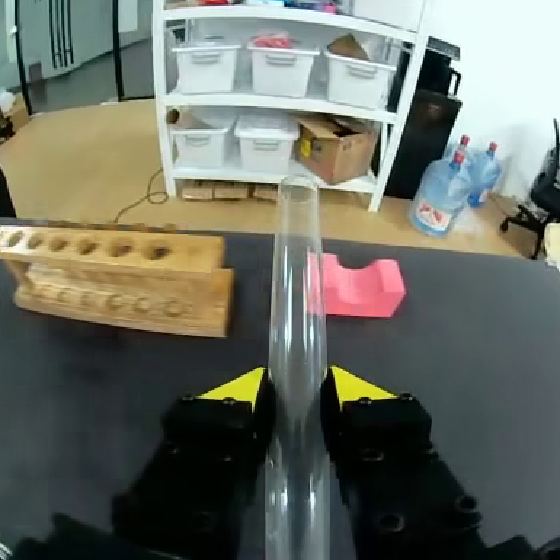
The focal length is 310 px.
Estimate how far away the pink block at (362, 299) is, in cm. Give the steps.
Physical size ≈ 4.9 cm
Opposite edges: (361, 317), (364, 267)
Size in pixels = √((364 − 361)² + (317 − 267)²) = 50 px
Distance = focal length × physical size ÷ size in pixels = 310 × 4.9 ÷ 50 = 30.4 cm
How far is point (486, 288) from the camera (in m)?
0.34
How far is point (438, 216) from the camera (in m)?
1.54
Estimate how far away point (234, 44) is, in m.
1.08
